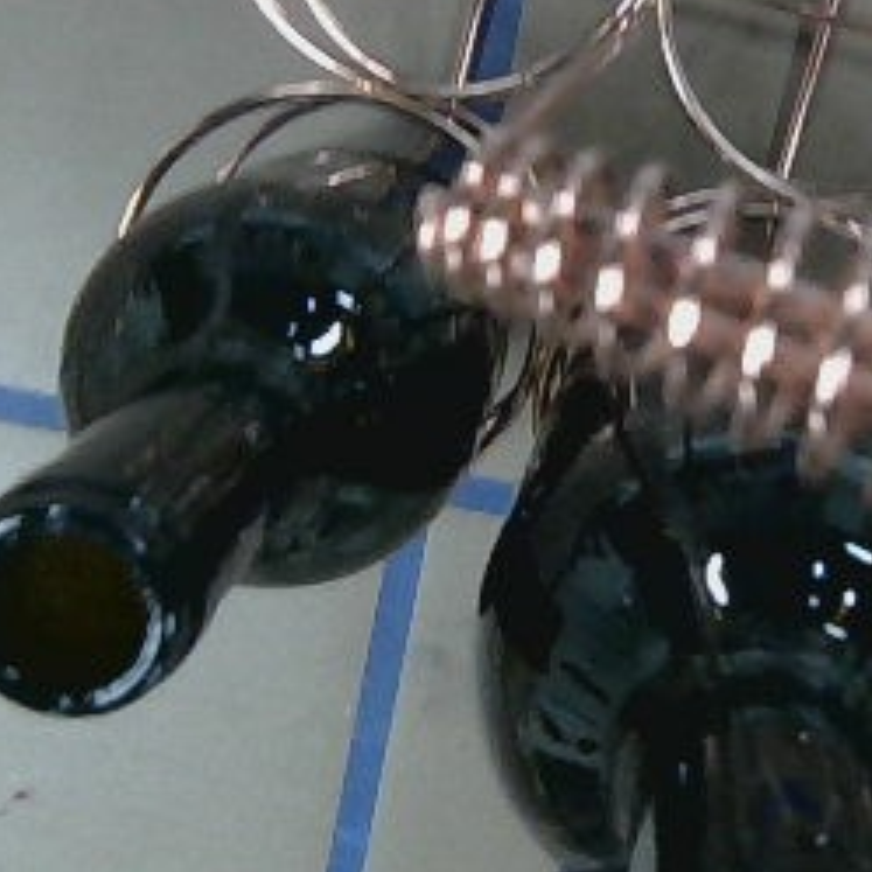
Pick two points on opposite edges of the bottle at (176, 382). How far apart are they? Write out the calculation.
Physical size ≈ 6.2 cm
Endpoints: (103, 256), (292, 583)
Size in the image = √((292 - 103)² + (583 - 256)²) = 378 px
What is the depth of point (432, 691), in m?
0.44
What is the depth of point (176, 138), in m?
0.42
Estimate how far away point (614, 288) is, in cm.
16.5
